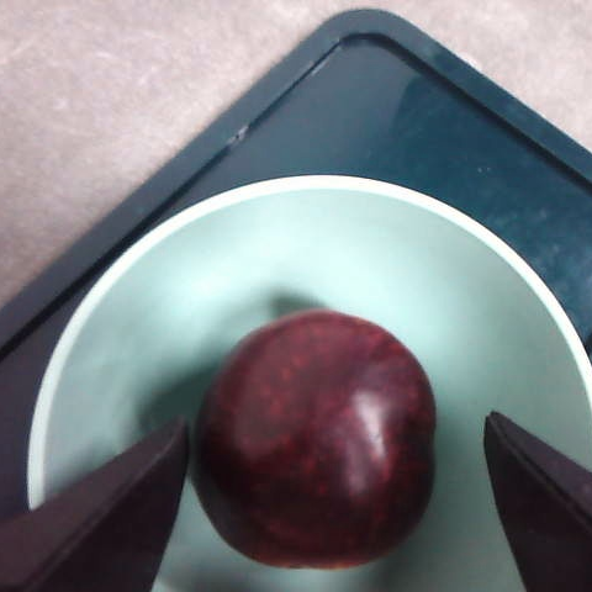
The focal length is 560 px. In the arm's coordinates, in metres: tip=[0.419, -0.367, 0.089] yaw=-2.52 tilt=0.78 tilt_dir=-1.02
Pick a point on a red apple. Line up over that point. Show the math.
Red apple: pixel (317, 418)
Spot straight below the gripper: (343, 431)
Gap right in the picture ≈ -0.005 m
Gap up in the picture ≈ 0.001 m
Picture right, in the arm's axes = (cos(yaw), sin(yaw)) = (cos(-2.52), sin(-2.52)) = (-0.813, -0.582)
Picture up, in the arm's axes = (-sin(yaw), cos(yaw)) = (0.582, -0.813)
Move = gap right · picture right + gap up · picture up = -0.005 · (-0.813, -0.582) + 0.001 · (0.582, -0.813) = (0.005, 0.002) m
New position = tip + move = (0.419, -0.367) + (0.005, 0.002) = (0.424, -0.365) m
Length of the move = √(0.005² + 0.002²) = 0.005 m
Lined up before moving (within 0.02 m)? 0.005 < 0.02, so yes
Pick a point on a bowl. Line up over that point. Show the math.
Bowl: pixel (376, 252)
Spot straight below the gripper: (343, 431)
Gap right in the picture ≈ 0.011 m
Gap up in the picture ≈ 0.053 m
Picture right, in the arm's axes = (cos(yaw), sin(yaw)) = (cos(-2.52), sin(-2.52)) = (-0.813, -0.582)
Picture up, in the arm's axes = (-sin(yaw), cos(yaw)) = (0.582, -0.813)
Move = gap right · picture right + gap up · picture up = 0.011 · (-0.813, -0.582) + 0.053 · (0.582, -0.813) = (0.022, -0.049) m
New position = tip + move = (0.419, -0.367) + (0.022, -0.049) = (0.441, -0.416) m
Length of the move = √(0.022² + (-0.049)²) = 0.054 m
Lined up before moving (within 0.02 m)? 0.054 ≥ 0.02, so no
